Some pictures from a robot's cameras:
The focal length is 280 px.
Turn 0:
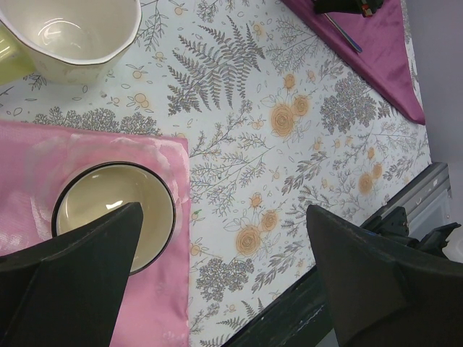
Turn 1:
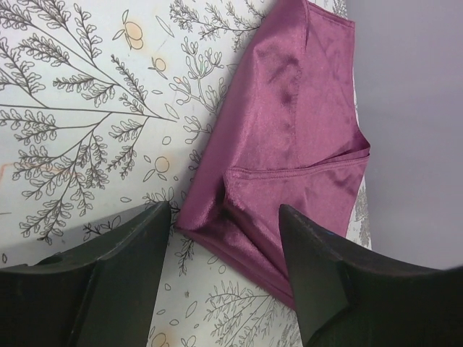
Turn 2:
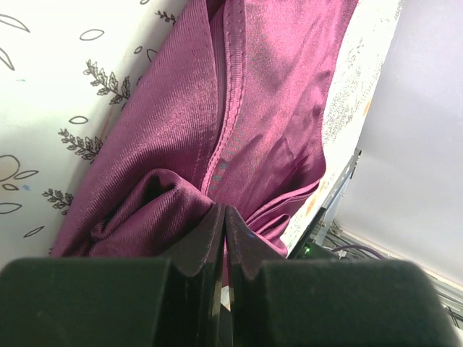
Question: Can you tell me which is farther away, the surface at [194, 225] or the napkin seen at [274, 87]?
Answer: napkin seen at [274, 87]

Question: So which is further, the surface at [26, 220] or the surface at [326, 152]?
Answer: surface at [326, 152]

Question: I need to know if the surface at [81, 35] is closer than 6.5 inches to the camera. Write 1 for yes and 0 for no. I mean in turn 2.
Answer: 1

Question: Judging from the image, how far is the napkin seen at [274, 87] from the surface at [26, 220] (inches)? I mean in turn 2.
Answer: 5.5

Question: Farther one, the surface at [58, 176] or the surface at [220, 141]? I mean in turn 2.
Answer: surface at [220, 141]

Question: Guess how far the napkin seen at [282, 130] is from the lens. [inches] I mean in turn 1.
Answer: 9.5

